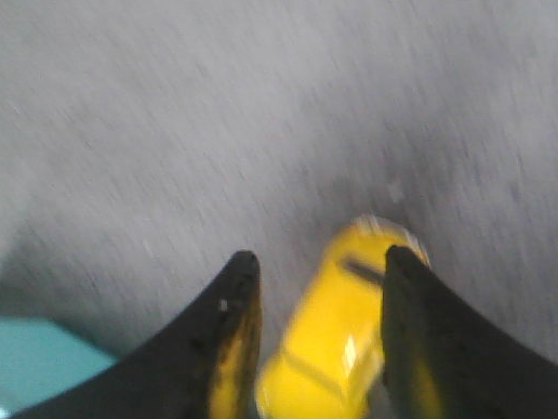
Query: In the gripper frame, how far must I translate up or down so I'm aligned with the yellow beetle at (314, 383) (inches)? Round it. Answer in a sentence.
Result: The up/down move of the end effector in its own frame that lines it up with the yellow beetle at (314, 383) is 4in down.
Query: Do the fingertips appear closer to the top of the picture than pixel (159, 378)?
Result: Yes.
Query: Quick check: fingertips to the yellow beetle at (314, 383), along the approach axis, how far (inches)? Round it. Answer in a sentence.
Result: Ignoring sideways offset, the yellow beetle at (314, 383) is ahead of the fingertips along the gripper's pointing direction by 3in.
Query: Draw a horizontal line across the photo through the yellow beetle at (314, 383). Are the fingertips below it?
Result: No.
